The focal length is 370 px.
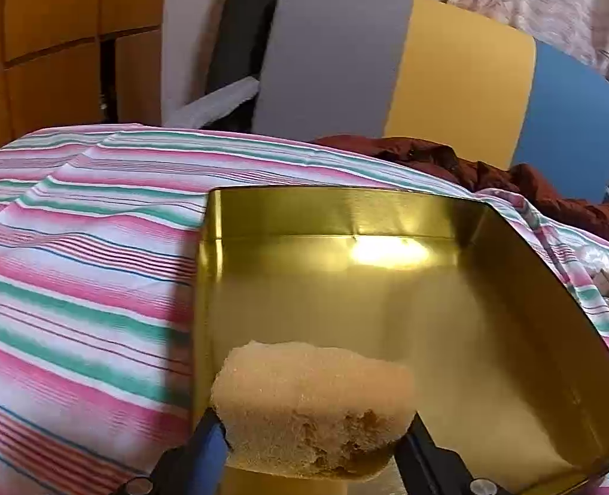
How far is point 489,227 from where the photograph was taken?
1.101 feet

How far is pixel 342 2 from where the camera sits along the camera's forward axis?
0.878 m

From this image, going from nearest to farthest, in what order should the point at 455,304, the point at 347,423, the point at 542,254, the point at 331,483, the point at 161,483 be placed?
the point at 161,483, the point at 347,423, the point at 331,483, the point at 455,304, the point at 542,254

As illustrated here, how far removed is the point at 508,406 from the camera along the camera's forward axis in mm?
209

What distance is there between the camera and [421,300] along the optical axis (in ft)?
0.939

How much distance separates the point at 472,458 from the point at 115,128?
672mm

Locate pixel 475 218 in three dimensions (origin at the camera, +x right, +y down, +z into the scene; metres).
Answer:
(0.173, -0.035, 0.347)

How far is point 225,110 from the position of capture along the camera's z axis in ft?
2.661

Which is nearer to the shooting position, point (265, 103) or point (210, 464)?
point (210, 464)

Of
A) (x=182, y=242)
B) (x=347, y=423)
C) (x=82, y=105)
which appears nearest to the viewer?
(x=347, y=423)

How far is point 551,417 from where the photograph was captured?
201 mm

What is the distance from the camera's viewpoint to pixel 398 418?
8.8 centimetres

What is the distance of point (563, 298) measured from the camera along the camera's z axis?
24.1 centimetres

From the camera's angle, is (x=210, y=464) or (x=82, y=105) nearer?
(x=210, y=464)

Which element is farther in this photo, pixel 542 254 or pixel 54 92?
pixel 54 92

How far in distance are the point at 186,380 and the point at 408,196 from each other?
0.248m

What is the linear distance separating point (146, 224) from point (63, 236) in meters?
0.090

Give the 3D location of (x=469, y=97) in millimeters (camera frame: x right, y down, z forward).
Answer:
(444, -433, 892)

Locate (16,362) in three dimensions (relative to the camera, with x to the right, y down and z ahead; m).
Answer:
(-0.202, 0.068, 0.189)

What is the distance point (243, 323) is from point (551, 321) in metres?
0.247

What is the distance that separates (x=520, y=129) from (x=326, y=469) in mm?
1081

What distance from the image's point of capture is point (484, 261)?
340 millimetres

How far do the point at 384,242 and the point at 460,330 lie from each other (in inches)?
4.51
